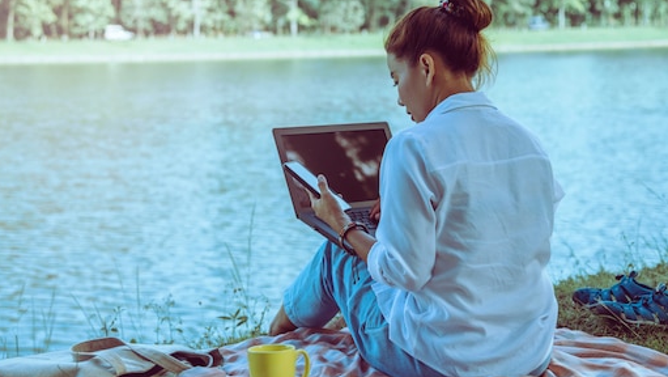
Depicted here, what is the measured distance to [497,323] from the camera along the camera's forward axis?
6.30ft

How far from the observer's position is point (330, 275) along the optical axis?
7.67 feet

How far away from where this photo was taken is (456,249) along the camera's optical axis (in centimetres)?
184

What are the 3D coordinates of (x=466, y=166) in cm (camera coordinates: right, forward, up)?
(22, 180, 4)

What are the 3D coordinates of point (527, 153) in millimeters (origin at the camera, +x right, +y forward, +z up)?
(339, 1857, 61)

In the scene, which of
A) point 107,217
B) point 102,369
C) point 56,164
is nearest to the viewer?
point 102,369

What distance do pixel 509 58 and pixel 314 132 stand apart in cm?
3047

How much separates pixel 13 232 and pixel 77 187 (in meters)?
2.40

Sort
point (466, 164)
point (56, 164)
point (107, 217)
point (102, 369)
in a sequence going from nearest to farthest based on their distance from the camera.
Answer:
1. point (466, 164)
2. point (102, 369)
3. point (107, 217)
4. point (56, 164)

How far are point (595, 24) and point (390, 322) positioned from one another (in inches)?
1787

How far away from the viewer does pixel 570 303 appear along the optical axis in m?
3.06

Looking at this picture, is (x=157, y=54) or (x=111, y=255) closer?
(x=111, y=255)

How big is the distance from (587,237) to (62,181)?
261 inches

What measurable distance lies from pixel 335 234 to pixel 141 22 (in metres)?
40.1

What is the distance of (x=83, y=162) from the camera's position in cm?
1339

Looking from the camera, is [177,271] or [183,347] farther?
[177,271]

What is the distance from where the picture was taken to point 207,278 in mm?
6902

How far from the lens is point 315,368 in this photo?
91.4 inches

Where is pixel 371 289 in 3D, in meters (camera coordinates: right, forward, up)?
(0.08, 2.14, -0.20)

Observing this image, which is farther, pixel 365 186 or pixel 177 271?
pixel 177 271

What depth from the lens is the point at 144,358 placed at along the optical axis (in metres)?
2.33

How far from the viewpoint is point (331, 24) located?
4293 centimetres

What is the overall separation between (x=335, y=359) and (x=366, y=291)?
0.92 ft
